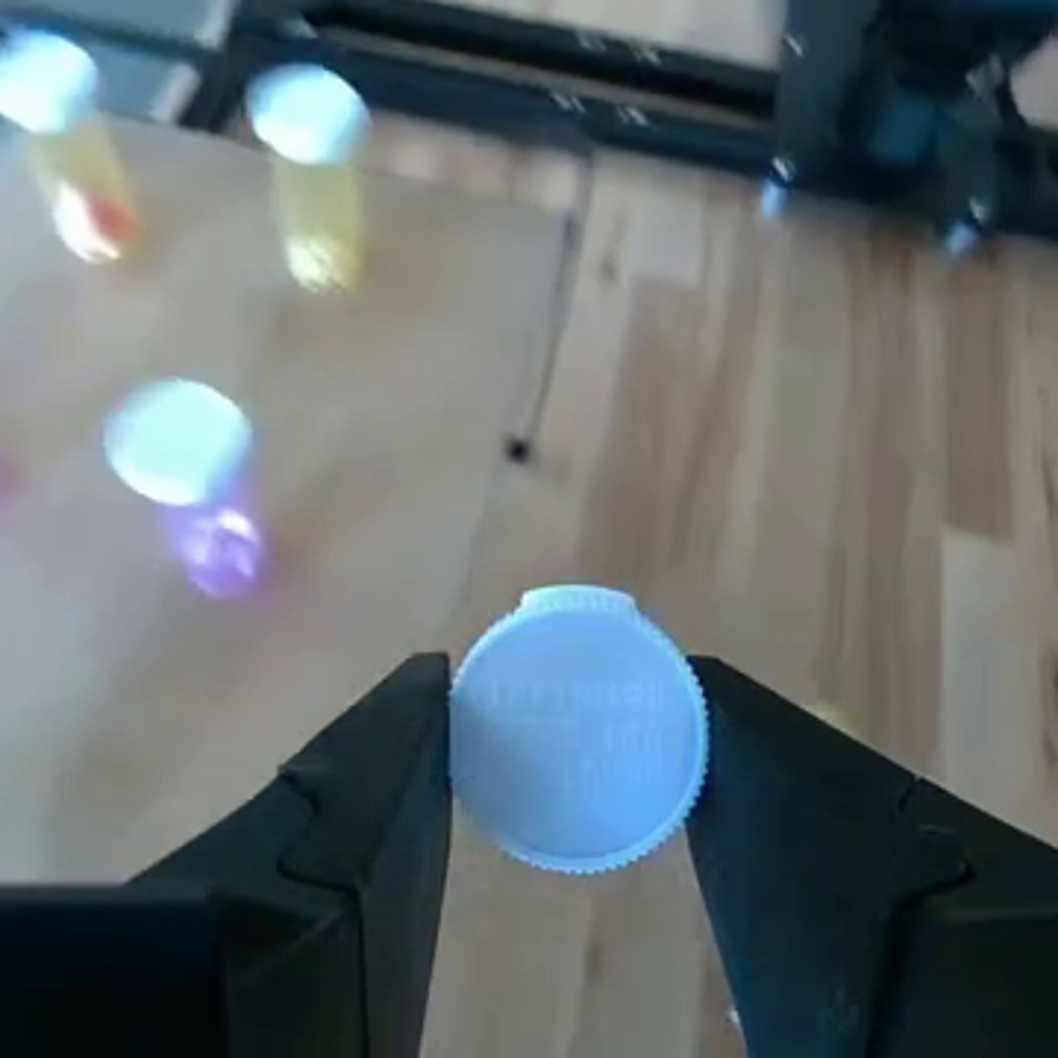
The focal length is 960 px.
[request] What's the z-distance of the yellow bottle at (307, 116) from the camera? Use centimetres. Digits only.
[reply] 25.1
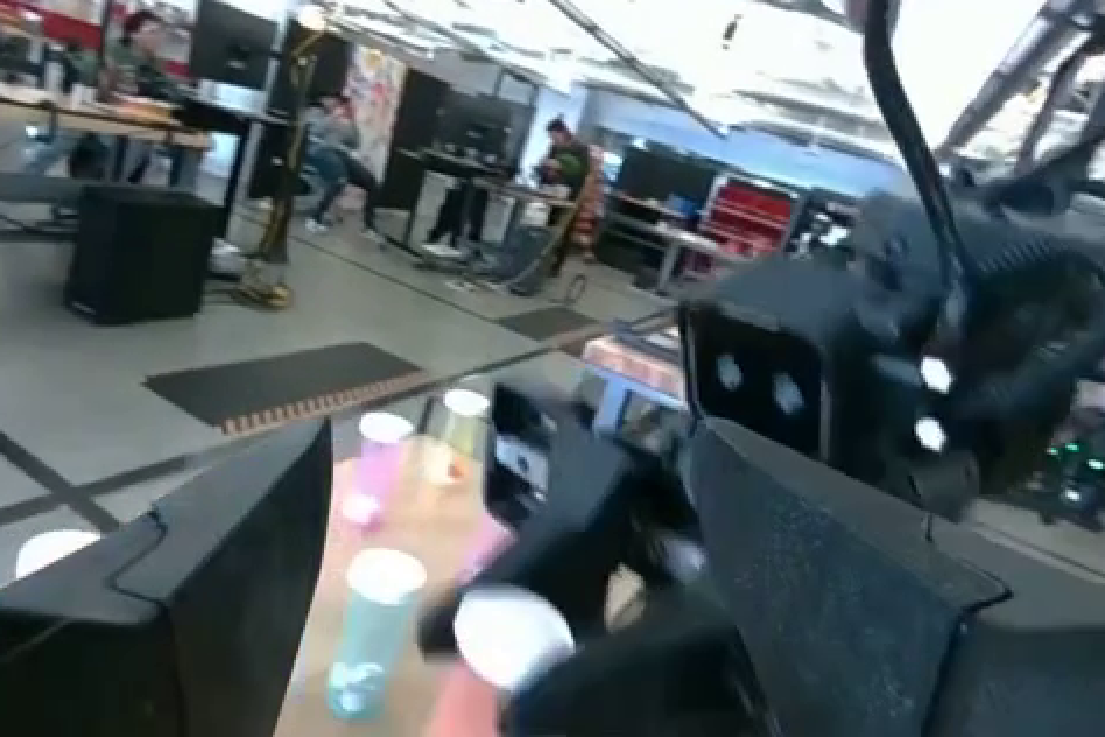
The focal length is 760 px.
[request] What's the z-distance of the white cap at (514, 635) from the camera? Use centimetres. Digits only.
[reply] 17.2
